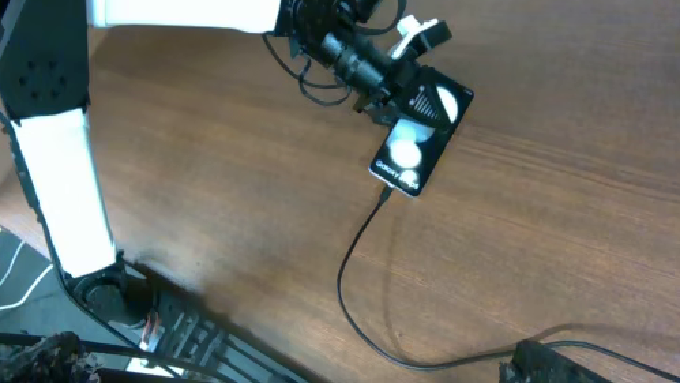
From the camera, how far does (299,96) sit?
70.0 cm

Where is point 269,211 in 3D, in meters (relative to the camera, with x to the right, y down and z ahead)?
(-0.101, 0.029, 0.620)

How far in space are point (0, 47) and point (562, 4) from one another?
64.3 cm

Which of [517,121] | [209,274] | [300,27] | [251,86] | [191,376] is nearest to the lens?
[300,27]

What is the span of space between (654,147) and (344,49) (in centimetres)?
34.7

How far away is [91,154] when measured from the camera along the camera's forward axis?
384 millimetres

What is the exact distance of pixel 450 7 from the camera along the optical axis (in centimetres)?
67.9

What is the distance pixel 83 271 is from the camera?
0.442 m

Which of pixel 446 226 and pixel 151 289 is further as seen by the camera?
pixel 151 289

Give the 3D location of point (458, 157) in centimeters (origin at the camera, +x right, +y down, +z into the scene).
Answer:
(14.5, -4.2, 56.4)

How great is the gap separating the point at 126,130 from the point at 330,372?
0.597 metres

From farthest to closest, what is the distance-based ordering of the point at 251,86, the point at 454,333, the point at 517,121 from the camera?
the point at 251,86 > the point at 517,121 > the point at 454,333

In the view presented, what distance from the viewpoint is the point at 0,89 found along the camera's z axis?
11.40 inches

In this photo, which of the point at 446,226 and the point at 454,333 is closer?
the point at 454,333

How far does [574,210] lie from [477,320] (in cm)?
15.8

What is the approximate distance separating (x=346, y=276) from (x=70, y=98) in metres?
0.352

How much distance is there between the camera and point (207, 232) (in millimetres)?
639

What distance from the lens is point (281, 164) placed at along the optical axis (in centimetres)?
65.0

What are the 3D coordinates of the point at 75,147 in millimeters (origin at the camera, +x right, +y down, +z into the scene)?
(-230, -38, 365)

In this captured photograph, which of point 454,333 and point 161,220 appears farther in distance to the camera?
point 161,220

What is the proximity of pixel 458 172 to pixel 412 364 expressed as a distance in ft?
0.762

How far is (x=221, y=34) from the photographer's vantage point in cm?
83.9

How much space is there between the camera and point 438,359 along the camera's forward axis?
1.541 ft
